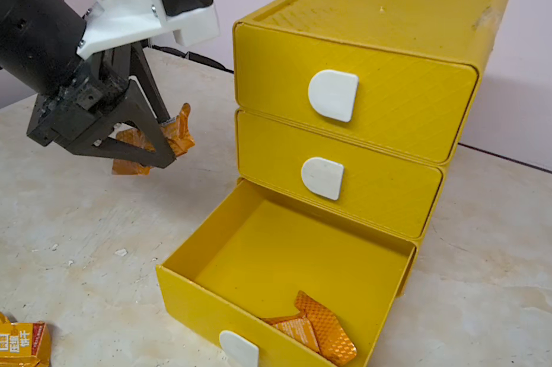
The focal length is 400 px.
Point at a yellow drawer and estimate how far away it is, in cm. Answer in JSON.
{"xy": [402, 35], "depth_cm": 31.0}
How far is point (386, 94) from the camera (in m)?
0.296
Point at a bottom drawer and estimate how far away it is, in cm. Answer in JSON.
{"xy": [272, 247], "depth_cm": 45.3}
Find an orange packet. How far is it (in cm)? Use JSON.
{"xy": [7, 345], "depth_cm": 34.6}
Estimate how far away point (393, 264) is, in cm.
42.8
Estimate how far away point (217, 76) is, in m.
0.794
